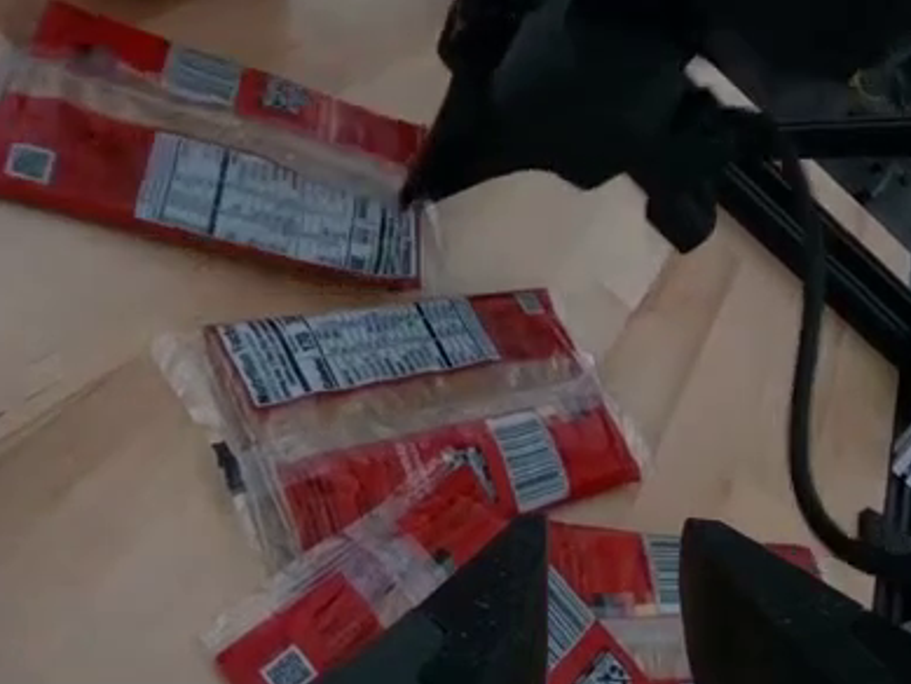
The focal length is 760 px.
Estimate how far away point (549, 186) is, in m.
0.438
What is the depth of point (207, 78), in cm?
32.0
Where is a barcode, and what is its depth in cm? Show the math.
Pixel: (525, 439)
Endpoints: (514, 416), (547, 504)
Apparent span = sqrt((547 - 514)^2 + (504 - 416)^2) = 94 px
Real span: about 3.9 cm
Depth = focal length * real span / apparent span = 760 * 3.9 / 94 = 31.5 cm
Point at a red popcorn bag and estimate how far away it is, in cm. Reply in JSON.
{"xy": [76, 141], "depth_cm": 27.7}
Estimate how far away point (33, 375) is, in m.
0.236
